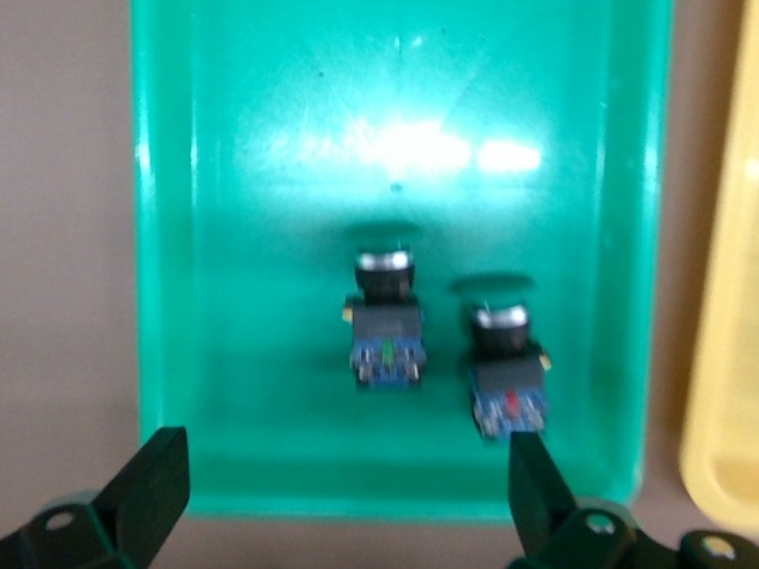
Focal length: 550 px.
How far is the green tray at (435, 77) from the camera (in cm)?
26.3
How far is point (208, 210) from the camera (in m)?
0.287
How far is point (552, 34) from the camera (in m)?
0.276
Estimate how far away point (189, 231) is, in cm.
28.5
